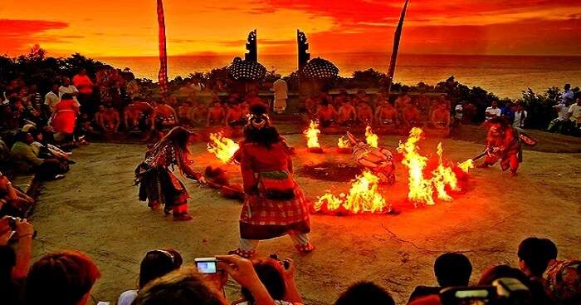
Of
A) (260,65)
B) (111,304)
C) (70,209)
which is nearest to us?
(111,304)

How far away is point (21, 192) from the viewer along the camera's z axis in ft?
26.0

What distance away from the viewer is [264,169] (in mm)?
6219

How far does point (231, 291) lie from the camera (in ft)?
18.2

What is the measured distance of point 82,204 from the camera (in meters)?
8.79

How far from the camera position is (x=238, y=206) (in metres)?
8.59

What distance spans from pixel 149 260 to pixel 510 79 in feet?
271

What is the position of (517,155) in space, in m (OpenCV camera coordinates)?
(4.33, 0.06, 10.32)

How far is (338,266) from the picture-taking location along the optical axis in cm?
616

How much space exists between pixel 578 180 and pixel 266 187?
6.75 meters

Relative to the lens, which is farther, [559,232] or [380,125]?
[380,125]

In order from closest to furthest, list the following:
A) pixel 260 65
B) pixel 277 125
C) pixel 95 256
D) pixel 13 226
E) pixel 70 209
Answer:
pixel 13 226 → pixel 95 256 → pixel 70 209 → pixel 277 125 → pixel 260 65

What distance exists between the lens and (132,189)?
963cm

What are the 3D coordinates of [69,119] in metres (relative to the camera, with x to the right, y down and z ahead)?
(-5.42, -0.81, 13.24)

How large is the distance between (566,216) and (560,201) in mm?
852

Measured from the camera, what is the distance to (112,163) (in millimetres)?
11891

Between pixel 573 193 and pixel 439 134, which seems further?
pixel 439 134

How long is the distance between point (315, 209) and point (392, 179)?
2.14 metres

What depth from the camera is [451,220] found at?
7.71m

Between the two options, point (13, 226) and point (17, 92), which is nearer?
point (13, 226)

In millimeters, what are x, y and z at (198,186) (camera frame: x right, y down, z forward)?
(-1664, 617, 9812)

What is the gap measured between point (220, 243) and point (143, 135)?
8655mm

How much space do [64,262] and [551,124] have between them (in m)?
16.2
